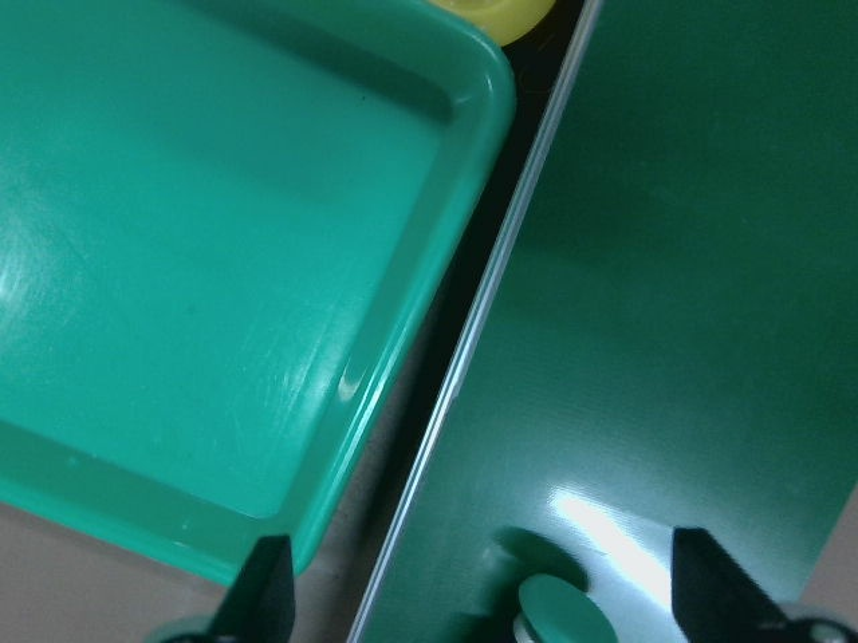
> Measured only along the gripper's pointing direction, how far away from the fingertips is the green tray @ (243, 181), in cm? Tell me briefly.
Estimated 10.8 cm.
> how do i move the hand so it points straight at the green tray @ (243, 181), left/right and up/down
(in cm) Answer in a sentence.
Jog 9.0 cm to the left and 10.4 cm up.
